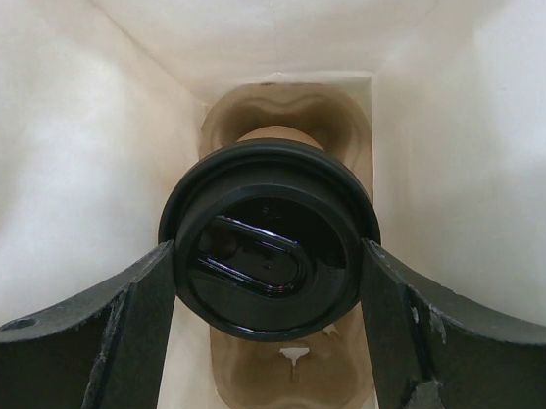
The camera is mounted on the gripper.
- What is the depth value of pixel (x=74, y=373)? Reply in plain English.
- The distance from the camera to pixel (x=74, y=373) is 2.8 in.
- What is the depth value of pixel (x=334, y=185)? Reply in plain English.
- The distance from the camera to pixel (x=334, y=185) is 5.5 in.
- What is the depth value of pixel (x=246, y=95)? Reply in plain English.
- The distance from the camera to pixel (x=246, y=95) is 9.3 in.
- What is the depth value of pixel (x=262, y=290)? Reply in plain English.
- The distance from the camera to pixel (x=262, y=290) is 5.7 in.
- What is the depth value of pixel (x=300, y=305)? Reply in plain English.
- The distance from the camera to pixel (x=300, y=305) is 5.8 in.
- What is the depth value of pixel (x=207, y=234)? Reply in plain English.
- The distance from the camera to pixel (x=207, y=234) is 5.4 in.
